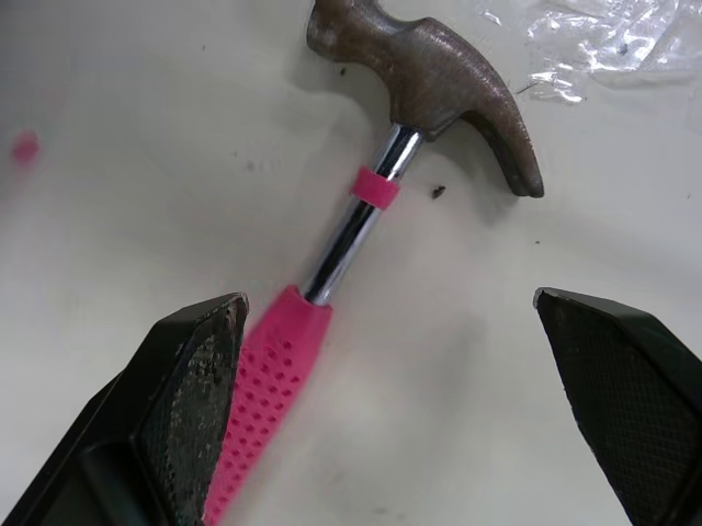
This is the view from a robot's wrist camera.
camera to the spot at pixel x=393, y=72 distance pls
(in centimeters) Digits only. 10.4
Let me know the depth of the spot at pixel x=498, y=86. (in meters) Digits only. 0.102
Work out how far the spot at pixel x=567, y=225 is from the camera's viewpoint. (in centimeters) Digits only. 11.8
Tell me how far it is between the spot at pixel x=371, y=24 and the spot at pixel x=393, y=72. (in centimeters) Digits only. 1.2
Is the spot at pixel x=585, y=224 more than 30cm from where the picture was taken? No.
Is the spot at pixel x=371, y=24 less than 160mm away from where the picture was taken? Yes.
